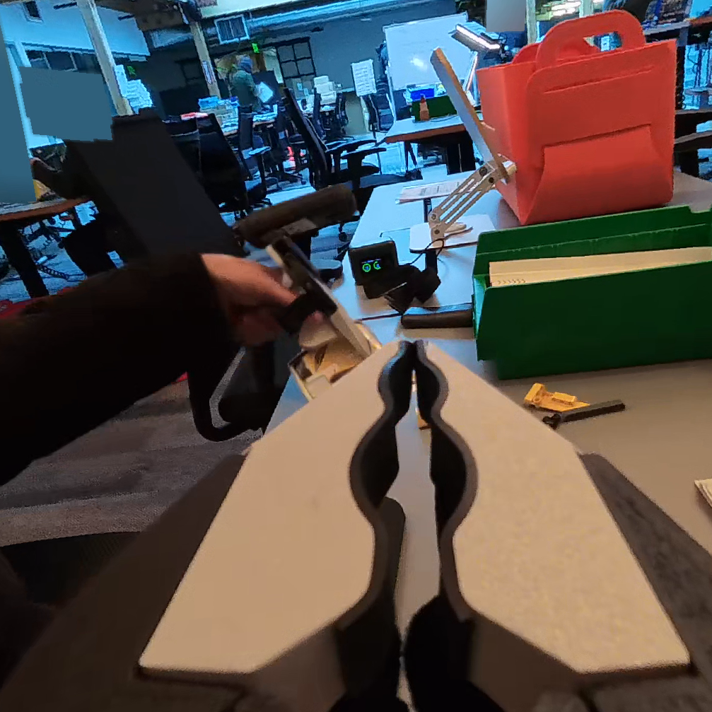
(1) Report the depth value at the spot at pixel (544, 325).
Solution: 520 mm
(2) Figure out whether the spot at pixel (512, 122) or the spot at pixel (10, 667) is nearer the camera.
Solution: the spot at pixel (10, 667)
(3) If you stretched a string from the spot at pixel (512, 122) straight to the spot at pixel (544, 325), how long would it be?
Solution: 611 mm
(4) Can you see whether the spot at pixel (672, 625) or the spot at pixel (466, 428) is farther from the camera?
Solution: the spot at pixel (466, 428)
(5) Work out how far the spot at pixel (498, 357) is from the camera's viewpoint.
Solution: 548 mm
(6) How far into the scene is the spot at pixel (456, 276), counting from the camera?
Solution: 892 mm
(7) Taking depth into account, what's the distance between the spot at pixel (466, 428) and the spot at pixel (672, 625)?
Solution: 46 mm
